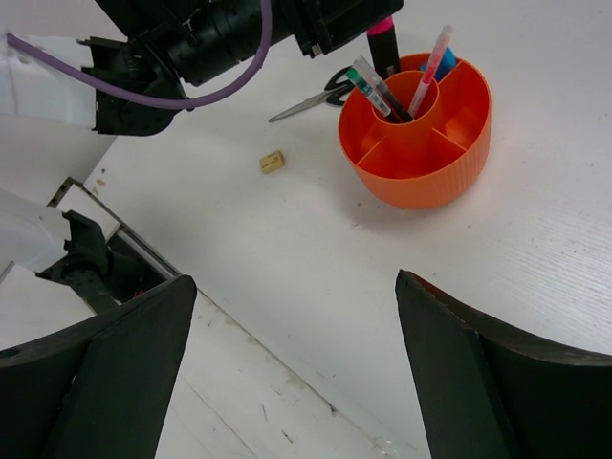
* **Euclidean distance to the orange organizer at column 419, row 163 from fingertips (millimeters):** 284
